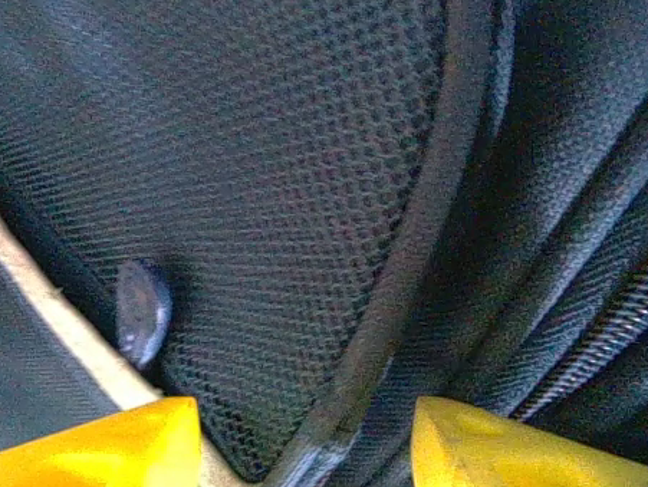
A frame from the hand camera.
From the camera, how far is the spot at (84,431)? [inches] 3in
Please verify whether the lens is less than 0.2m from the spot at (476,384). yes
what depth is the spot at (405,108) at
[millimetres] 73mm
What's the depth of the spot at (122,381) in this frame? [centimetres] 10cm
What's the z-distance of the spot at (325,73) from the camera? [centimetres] 8cm
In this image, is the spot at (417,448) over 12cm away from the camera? no
